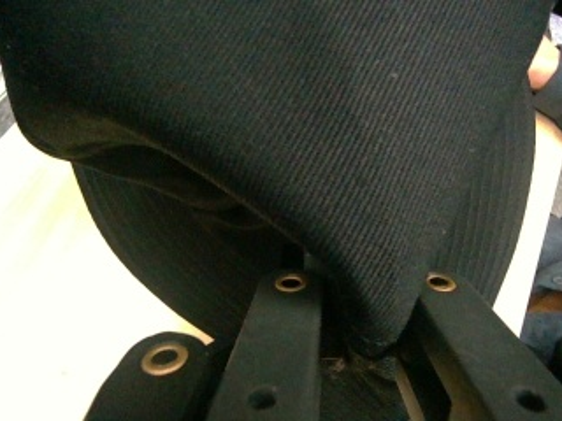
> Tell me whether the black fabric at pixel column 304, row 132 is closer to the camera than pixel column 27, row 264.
yes
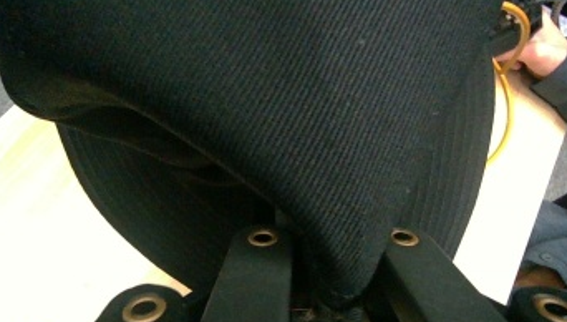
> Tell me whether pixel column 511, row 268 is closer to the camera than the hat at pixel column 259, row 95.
no
